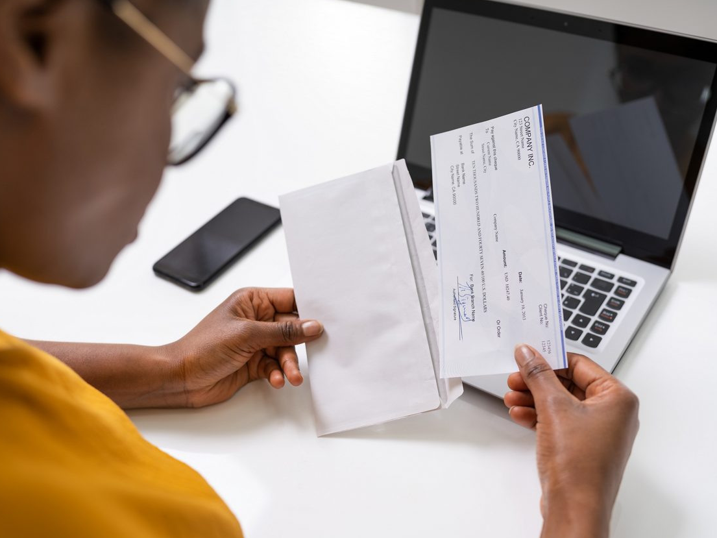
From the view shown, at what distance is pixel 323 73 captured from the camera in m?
1.42

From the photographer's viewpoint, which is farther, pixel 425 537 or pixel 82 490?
pixel 425 537

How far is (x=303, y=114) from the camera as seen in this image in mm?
1307

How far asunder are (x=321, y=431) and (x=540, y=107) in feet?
1.25

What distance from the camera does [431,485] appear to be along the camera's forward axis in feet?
2.24

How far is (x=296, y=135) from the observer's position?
49.3 inches

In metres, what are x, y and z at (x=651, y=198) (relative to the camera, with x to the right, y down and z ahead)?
(0.34, -0.08, 0.85)

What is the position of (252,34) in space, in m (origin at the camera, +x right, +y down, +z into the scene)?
(-0.23, -0.51, 1.58)

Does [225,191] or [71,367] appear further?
[225,191]

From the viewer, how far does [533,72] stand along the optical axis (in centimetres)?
92

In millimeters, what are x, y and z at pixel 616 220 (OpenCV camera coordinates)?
(315, -59, 885)

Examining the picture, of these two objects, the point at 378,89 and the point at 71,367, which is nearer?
the point at 71,367

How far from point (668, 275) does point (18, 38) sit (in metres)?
0.75

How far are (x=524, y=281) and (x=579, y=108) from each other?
330mm

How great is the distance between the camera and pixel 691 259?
947mm

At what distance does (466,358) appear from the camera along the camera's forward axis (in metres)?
0.70

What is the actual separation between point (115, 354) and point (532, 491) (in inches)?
17.9

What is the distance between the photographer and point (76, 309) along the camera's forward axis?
923 millimetres

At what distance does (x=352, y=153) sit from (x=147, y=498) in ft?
2.56

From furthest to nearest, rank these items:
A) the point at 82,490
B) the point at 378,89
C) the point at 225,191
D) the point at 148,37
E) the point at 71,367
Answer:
the point at 378,89, the point at 225,191, the point at 71,367, the point at 82,490, the point at 148,37

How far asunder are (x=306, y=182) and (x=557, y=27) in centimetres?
44

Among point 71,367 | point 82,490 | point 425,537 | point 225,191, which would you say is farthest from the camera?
point 225,191

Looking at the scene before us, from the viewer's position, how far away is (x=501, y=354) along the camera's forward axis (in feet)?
2.26
